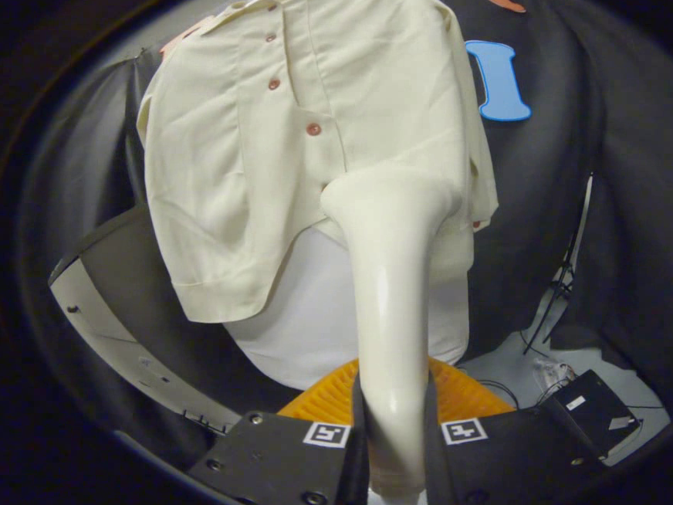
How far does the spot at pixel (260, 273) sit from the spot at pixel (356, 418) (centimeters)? About 23.2 cm.
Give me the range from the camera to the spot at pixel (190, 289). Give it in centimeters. About 28.7 cm.
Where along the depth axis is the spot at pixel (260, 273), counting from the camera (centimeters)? About 28.6 cm.
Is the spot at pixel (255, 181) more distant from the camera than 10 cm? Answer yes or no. Yes.
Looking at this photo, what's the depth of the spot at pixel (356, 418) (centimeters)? About 7.9 cm.
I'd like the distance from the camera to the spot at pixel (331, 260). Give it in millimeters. About 279 mm.
